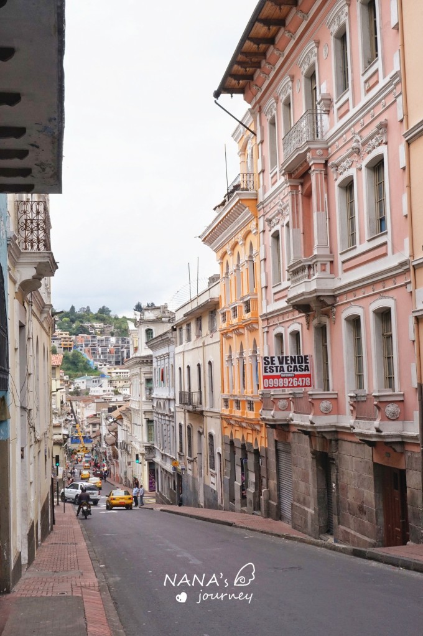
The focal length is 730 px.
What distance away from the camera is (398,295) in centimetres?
1522

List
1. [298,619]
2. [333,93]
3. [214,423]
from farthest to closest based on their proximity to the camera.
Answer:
[214,423] > [333,93] > [298,619]

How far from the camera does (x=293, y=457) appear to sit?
2202 cm

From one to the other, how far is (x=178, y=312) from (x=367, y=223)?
29.5 m

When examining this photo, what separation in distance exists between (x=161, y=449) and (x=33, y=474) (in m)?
35.9

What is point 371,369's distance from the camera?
1652 centimetres

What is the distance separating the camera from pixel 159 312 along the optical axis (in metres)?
63.8

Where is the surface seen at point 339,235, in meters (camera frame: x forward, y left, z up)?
(18.12, -3.19, 2.05)

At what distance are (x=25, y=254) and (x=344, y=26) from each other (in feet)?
31.1

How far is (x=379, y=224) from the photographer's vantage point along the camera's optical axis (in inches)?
643

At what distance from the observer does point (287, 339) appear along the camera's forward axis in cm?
2300

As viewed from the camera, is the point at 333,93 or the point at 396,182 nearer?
the point at 396,182

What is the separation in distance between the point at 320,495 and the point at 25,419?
8.38 m

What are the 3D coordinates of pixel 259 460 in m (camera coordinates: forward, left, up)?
(27.19, -1.80, -5.30)

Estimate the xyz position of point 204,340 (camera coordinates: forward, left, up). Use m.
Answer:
(36.94, 0.33, -1.15)

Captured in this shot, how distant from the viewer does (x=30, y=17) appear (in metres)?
4.52

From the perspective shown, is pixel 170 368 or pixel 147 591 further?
pixel 170 368

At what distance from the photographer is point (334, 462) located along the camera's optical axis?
61.9 ft

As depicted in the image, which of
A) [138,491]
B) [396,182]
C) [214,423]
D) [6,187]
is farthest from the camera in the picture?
[138,491]

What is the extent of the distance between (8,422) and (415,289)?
8057mm

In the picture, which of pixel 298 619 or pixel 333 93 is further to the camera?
pixel 333 93

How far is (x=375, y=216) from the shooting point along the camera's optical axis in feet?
53.9

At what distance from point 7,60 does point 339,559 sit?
12.9 metres
